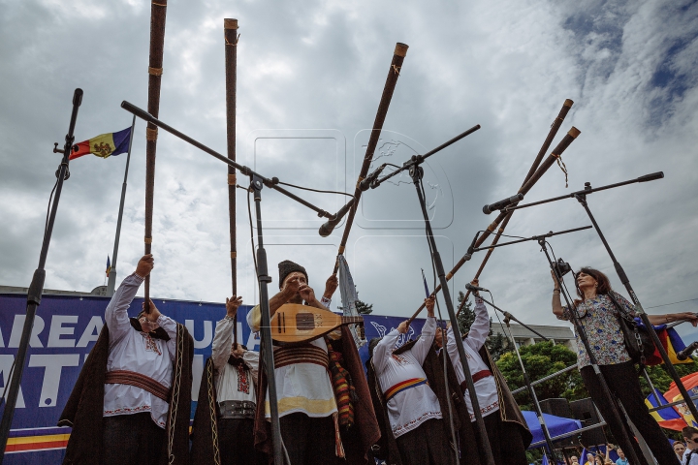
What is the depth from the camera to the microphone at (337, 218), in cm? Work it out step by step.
Opposite edges: (318, 233), (354, 201)
Real span across the view ~ 38.6 cm
Span in pixels = sqrt((354 - 318)**2 + (233 - 201)**2) = 48 px
Focal length ~ 440 px
Depth = focal length * real span / span in pixels = 440 * 38.6 / 48 = 353.8 cm
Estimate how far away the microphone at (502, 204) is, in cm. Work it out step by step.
Opposite edges: (482, 211), (523, 197)
Real span across the view ~ 35.7 cm
Span in pixels = sqrt((523 - 482)**2 + (211 - 197)**2) = 43 px
Depth = focal length * real span / span in pixels = 440 * 35.7 / 43 = 365.3 cm
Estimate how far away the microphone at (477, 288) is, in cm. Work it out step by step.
Opposite edges: (465, 285), (489, 292)
Real span across the view ~ 24.3 cm
Span in pixels = sqrt((489 - 465)**2 + (292 - 285)**2) = 25 px
Depth = focal length * real span / span in pixels = 440 * 24.3 / 25 = 427.7 cm
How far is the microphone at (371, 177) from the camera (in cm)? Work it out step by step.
Opposite edges: (359, 188), (387, 164)
Real span across the view ~ 30.4 cm
Span in pixels = sqrt((387 - 359)**2 + (188 - 164)**2) = 37 px
Depth = focal length * real span / span in pixels = 440 * 30.4 / 37 = 361.5 cm
